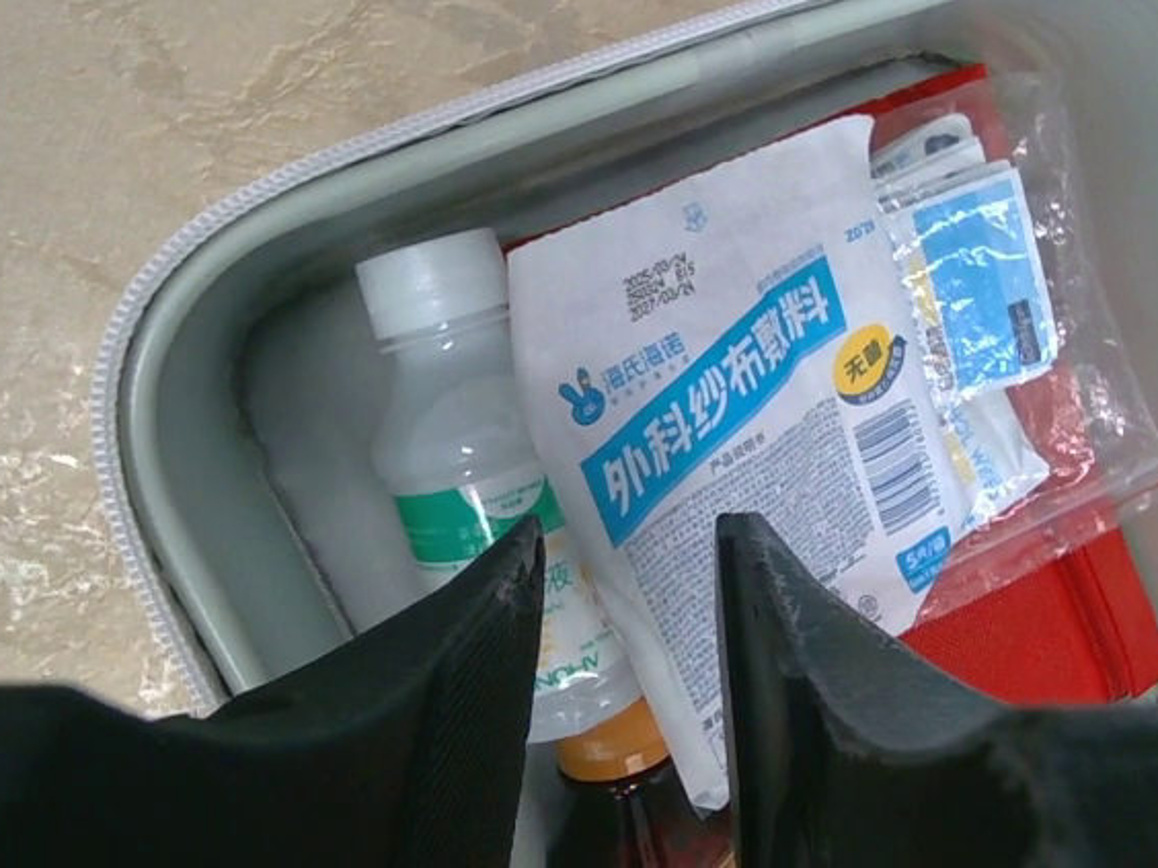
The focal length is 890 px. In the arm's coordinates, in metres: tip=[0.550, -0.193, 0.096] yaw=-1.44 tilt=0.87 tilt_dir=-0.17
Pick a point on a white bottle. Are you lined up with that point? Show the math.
White bottle: at (452, 452)
Where the gripper would land if it went straight down: (627, 522)
Gap right in the image: about -0.030 m
Gap up in the image: about 0.012 m
Image right, in the arm's axes = (cos(yaw), sin(yaw)) = (cos(-1.44), sin(-1.44)) = (0.130, -0.991)
Image up, in the arm's axes = (-sin(yaw), cos(yaw)) = (0.991, 0.130)
Move = gap right * image right + gap up * image up = -0.030 * (0.130, -0.991) + 0.012 * (0.991, 0.130) = (0.008, 0.031) m
Target = tip + move = (0.550, -0.193) + (0.008, 0.031) = (0.558, -0.162) m
Distance to move = sqrt(0.008^2 + 0.031^2) = 0.032 m
Lined up (within 0.02 m)? 0.032 >= 0.02, so no
